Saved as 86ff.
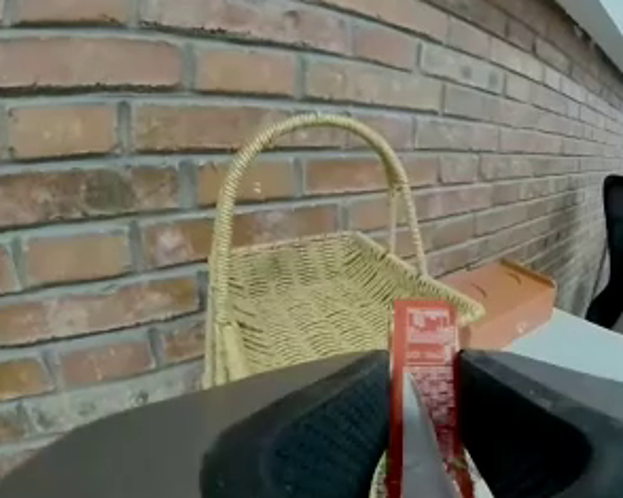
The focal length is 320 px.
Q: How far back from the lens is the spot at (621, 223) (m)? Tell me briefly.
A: About 0.689 metres.
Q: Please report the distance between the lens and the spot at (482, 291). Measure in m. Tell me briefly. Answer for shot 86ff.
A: Looks like 0.502 metres.
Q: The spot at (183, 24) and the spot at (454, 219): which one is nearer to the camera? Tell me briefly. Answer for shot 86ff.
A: The spot at (183, 24) sits closer.
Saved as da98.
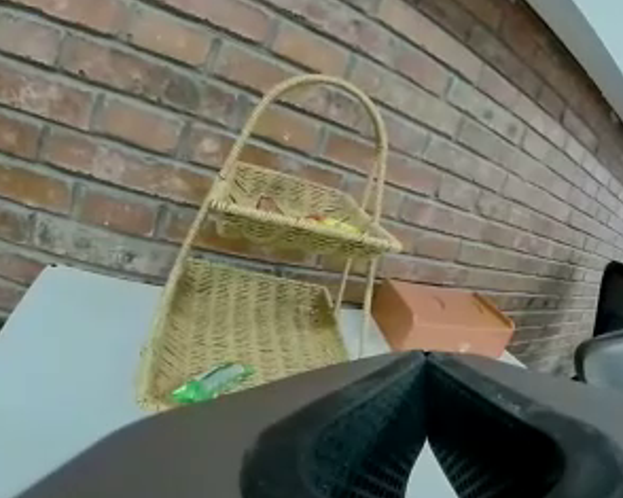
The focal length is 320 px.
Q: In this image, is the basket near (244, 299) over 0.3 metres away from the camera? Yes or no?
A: Yes
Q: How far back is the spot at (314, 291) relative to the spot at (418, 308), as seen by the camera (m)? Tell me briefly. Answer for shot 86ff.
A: It's 0.180 metres deeper.
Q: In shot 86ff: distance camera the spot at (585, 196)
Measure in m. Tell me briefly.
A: Looks like 0.872 metres.
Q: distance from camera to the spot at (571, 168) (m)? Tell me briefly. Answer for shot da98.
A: About 0.651 metres from the camera.
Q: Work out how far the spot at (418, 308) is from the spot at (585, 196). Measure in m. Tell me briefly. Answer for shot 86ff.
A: 1.220 metres or so.
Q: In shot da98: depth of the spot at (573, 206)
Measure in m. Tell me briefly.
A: 0.716 metres, roughly.
